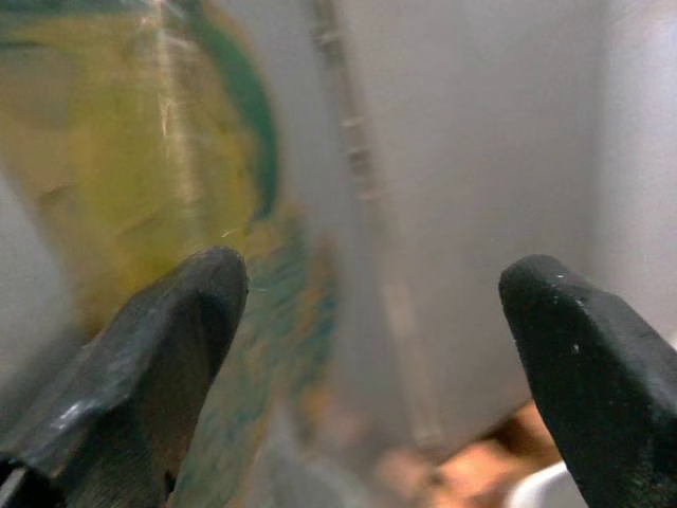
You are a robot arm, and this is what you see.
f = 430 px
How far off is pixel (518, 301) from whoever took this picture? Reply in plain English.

Seen from the camera, pixel (518, 301) lies at a depth of 94 millimeters.

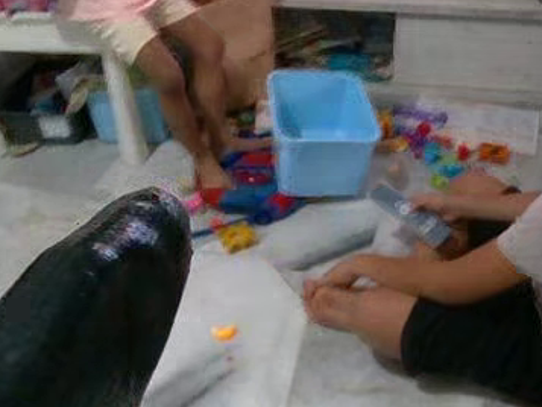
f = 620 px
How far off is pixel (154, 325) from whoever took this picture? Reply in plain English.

Seen from the camera, pixel (154, 325) lies at a depth of 90 millimeters.

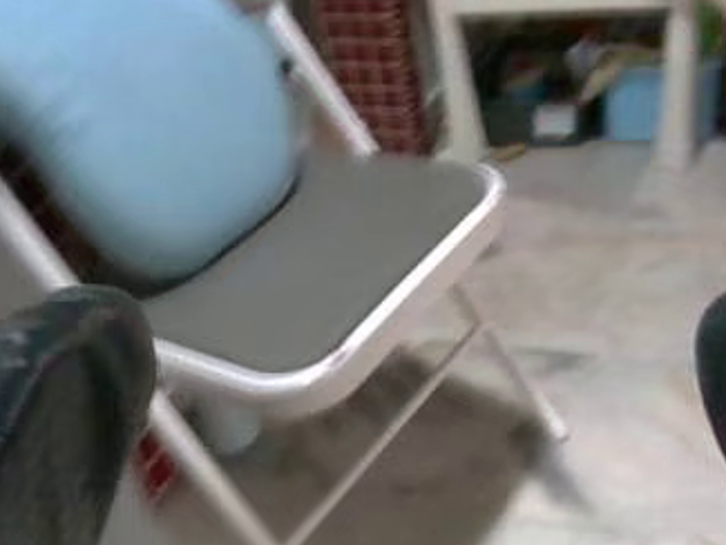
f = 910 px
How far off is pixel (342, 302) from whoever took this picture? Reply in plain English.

Seen from the camera, pixel (342, 302) lies at a depth of 818 millimeters.

